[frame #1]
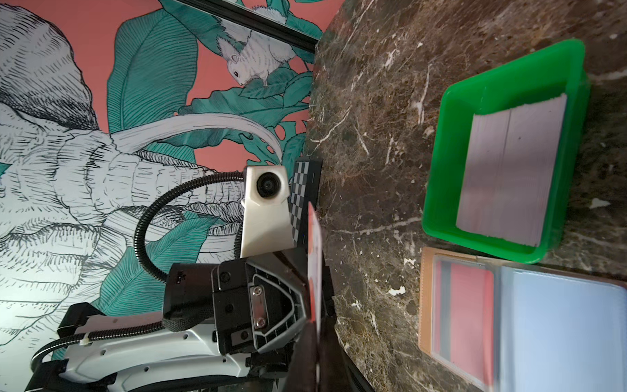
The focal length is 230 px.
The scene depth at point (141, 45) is 58.4 centimeters.
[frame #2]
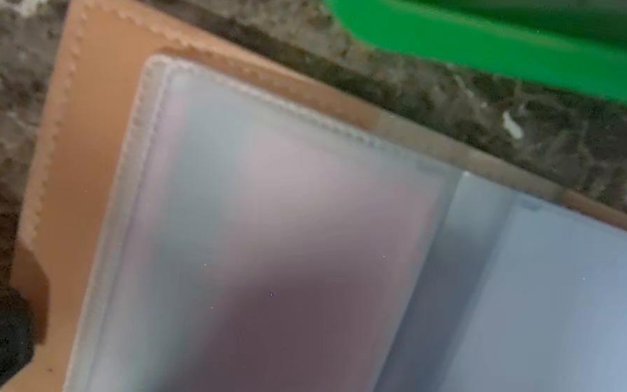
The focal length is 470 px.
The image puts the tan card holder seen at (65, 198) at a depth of 9.6 centimeters.
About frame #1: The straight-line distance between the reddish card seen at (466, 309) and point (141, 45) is 81.5 centimeters.
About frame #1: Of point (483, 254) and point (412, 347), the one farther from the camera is point (412, 347).
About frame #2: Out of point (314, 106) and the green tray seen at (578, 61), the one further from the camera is point (314, 106).
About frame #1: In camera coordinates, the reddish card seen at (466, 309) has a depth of 20.4 centimeters.
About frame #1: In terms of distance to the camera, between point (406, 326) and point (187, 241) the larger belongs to point (187, 241).
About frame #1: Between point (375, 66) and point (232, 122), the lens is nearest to point (375, 66).
